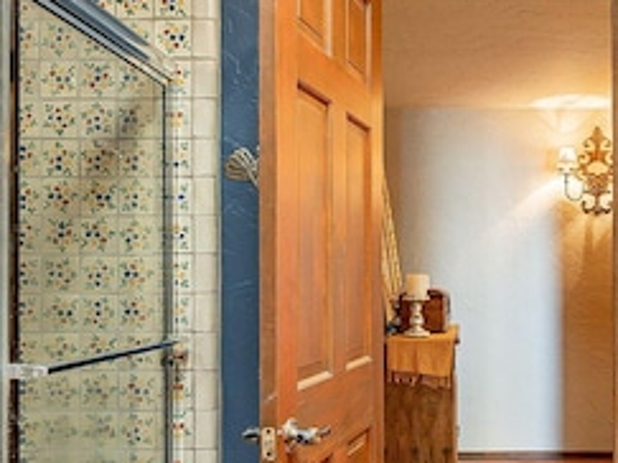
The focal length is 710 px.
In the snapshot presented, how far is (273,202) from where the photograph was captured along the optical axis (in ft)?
4.23

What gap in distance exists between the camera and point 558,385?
439cm

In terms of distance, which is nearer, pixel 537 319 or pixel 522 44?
pixel 522 44

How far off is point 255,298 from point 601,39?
2.28 metres

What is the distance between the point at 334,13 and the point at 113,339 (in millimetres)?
1056

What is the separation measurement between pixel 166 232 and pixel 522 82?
2.66 meters

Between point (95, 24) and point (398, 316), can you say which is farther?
point (398, 316)

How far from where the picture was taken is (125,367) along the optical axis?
6.63 ft

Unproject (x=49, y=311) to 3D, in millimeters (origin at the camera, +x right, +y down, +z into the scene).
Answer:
(-612, 205, 1943)

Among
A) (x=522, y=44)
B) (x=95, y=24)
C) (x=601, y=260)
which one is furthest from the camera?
(x=601, y=260)

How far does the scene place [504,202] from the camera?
4547mm

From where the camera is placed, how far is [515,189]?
4.54 meters

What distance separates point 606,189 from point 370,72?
9.79ft

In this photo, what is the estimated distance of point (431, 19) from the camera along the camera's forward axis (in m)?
3.24

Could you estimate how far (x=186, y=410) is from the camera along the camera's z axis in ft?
6.70

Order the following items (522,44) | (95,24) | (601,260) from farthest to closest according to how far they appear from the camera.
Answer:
(601,260), (522,44), (95,24)

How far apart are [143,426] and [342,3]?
1.23 metres

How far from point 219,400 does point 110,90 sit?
2.92ft

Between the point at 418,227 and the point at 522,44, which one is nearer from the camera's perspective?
the point at 522,44

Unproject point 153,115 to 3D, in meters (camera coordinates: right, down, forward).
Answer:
(-0.39, -0.31, 2.09)

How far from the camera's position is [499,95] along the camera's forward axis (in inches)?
169

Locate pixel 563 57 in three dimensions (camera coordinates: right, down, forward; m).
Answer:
(1.33, -0.91, 3.55)

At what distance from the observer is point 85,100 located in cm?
211
